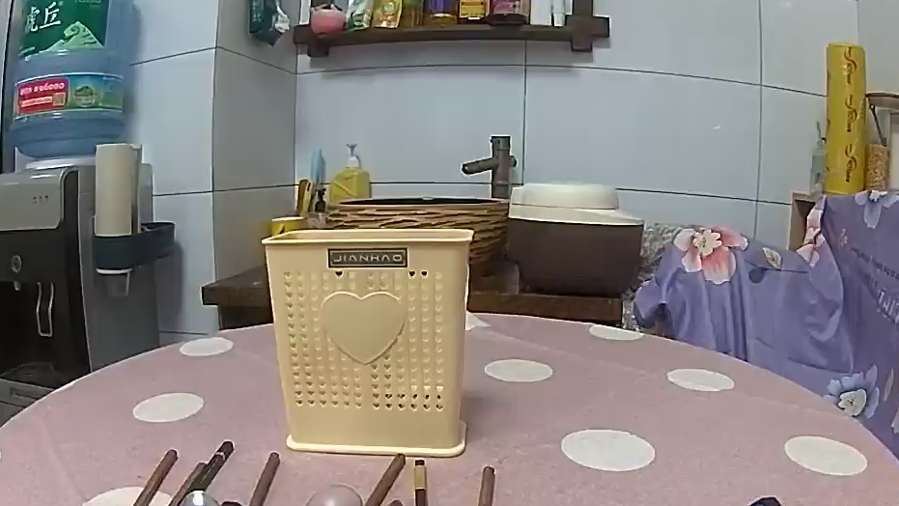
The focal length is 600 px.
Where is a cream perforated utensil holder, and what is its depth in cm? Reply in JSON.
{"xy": [364, 306], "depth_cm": 38.8}
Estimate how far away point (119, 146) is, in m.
0.851
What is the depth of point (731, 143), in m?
1.342
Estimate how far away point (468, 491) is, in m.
0.373
